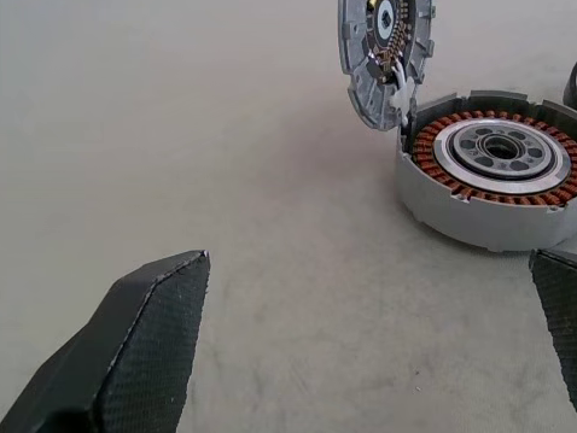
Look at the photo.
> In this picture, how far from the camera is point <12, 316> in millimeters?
159 millimetres
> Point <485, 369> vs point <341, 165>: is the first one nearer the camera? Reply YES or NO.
YES
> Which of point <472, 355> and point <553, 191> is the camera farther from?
point <553, 191>
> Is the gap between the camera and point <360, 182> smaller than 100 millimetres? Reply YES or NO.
NO
